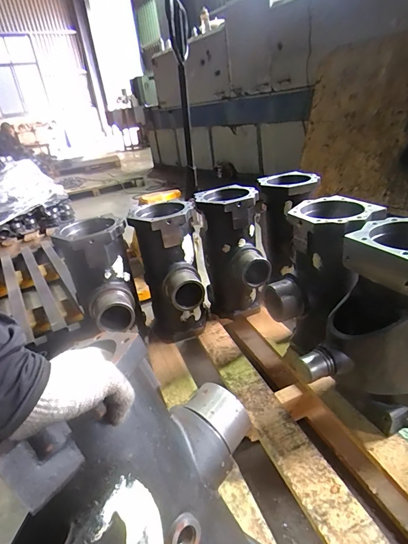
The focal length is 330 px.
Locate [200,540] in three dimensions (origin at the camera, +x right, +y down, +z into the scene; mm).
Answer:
(-4, 297, 369)

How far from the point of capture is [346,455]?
78.2 centimetres

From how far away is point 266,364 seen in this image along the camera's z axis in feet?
3.573

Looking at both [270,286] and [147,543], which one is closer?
[147,543]

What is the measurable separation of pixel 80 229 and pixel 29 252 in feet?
4.314

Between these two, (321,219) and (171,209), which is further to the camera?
(171,209)

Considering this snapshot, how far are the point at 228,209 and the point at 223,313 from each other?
0.359 meters

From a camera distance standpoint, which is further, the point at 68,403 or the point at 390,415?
the point at 390,415

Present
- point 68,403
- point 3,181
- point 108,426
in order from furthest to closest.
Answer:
point 3,181, point 108,426, point 68,403

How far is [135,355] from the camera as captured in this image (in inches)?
14.88

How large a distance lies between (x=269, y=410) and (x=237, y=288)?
396 millimetres

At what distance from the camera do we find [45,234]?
243.7 cm

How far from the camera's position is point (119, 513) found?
1.084 feet

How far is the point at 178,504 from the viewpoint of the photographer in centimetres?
36.9

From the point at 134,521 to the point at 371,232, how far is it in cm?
60.2

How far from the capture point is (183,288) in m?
0.913

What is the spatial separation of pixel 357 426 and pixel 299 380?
189 millimetres

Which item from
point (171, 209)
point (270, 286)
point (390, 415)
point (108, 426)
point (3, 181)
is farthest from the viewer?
point (3, 181)

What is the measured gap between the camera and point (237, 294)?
109.1 centimetres

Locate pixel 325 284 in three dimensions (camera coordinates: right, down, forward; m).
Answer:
(0.286, 0.030, 0.783)

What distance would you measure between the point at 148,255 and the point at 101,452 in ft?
2.167

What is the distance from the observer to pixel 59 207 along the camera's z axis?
8.327ft

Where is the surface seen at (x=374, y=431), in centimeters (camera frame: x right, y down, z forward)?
(36.6, 34.2, 71.5)
